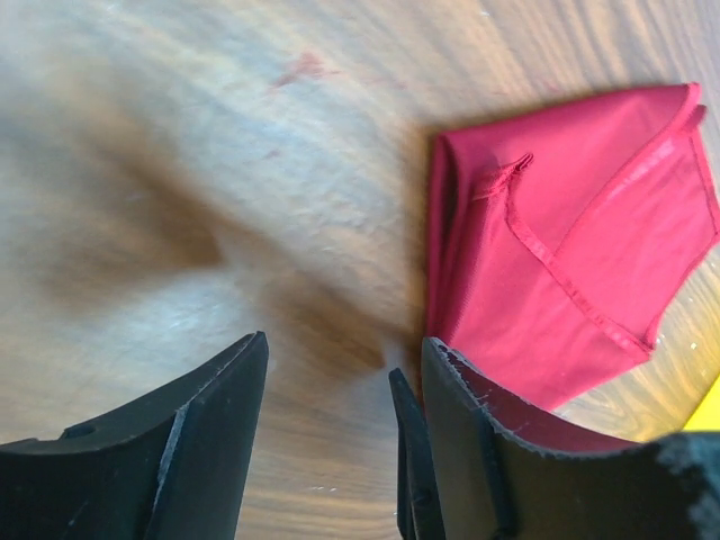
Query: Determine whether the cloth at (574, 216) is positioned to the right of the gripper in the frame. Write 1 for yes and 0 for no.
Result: 1
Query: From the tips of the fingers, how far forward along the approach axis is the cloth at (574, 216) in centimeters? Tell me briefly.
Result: The cloth at (574, 216) is 12.5 cm ahead.
